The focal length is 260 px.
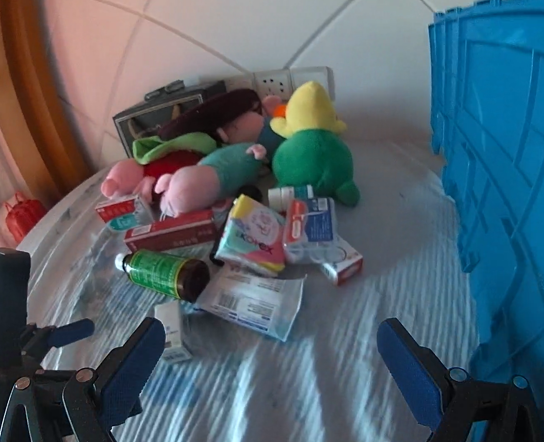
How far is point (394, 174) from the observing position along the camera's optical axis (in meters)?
0.416

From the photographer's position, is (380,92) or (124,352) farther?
(380,92)

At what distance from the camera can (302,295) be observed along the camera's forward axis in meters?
0.244

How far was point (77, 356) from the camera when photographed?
22.8 cm

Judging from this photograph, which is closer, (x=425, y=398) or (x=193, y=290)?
(x=425, y=398)

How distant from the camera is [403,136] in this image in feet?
1.711

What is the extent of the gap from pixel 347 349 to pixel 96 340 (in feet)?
0.990

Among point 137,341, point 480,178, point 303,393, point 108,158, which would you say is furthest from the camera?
point 108,158

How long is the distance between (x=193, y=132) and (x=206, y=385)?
348mm

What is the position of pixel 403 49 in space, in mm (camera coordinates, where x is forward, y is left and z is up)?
(399, -271, 367)

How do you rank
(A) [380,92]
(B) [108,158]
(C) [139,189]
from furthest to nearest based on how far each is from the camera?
(B) [108,158]
(A) [380,92]
(C) [139,189]

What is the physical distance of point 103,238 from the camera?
0.406 m

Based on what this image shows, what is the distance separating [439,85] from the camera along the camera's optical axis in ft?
0.859

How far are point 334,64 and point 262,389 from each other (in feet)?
1.885

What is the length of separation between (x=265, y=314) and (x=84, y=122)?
0.912 meters

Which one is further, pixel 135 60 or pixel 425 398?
pixel 135 60

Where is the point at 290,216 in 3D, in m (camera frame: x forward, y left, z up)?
(0.287, -0.020, 0.005)

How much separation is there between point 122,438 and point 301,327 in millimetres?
225

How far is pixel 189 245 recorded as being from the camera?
1.140ft

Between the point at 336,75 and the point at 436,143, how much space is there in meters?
0.277

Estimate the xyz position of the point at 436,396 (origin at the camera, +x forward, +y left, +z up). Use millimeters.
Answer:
(52, -50, -51)

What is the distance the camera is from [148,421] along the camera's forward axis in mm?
170

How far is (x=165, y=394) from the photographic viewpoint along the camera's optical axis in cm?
19.4
